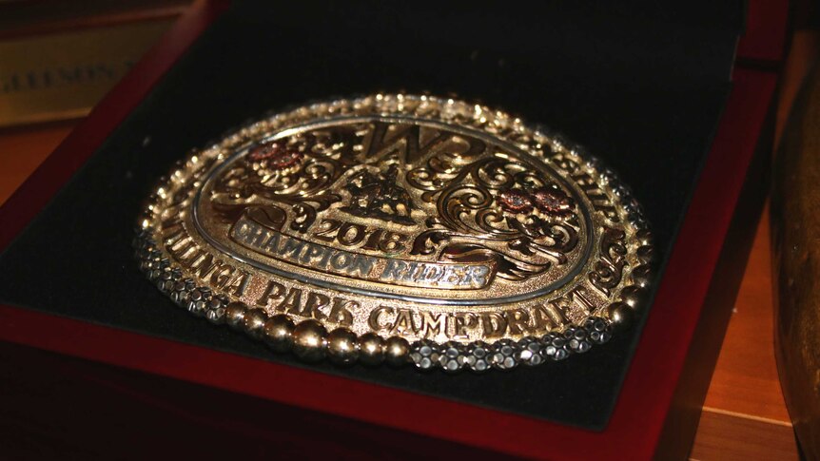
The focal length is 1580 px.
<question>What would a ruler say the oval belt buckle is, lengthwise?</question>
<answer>11.0 cm.</answer>
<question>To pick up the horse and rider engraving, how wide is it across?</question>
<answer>1.6 cm.</answer>
